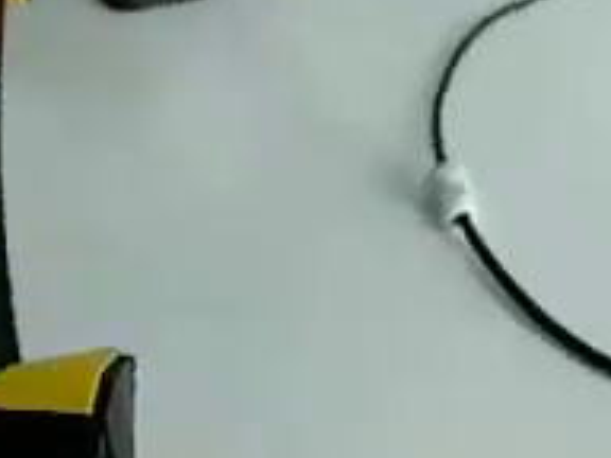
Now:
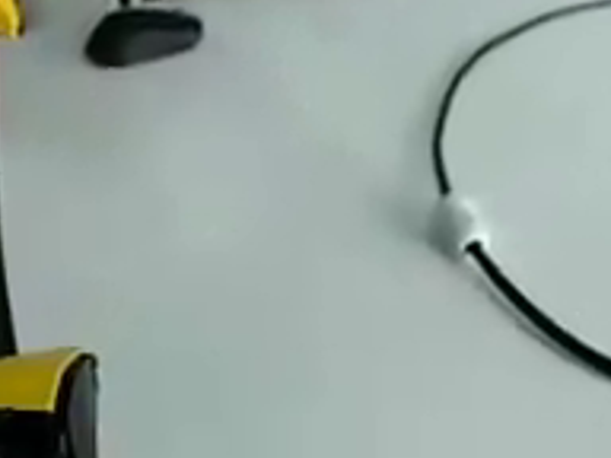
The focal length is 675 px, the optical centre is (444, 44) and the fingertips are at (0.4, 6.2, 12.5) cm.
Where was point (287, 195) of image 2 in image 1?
[291, 152]
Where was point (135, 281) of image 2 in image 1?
[133, 229]
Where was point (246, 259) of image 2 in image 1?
[248, 213]
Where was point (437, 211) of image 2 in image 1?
[431, 180]
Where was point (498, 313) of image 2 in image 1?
[482, 289]
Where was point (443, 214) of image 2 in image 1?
[436, 184]
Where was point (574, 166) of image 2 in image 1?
[572, 143]
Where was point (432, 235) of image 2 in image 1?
[424, 204]
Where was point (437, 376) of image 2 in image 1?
[424, 348]
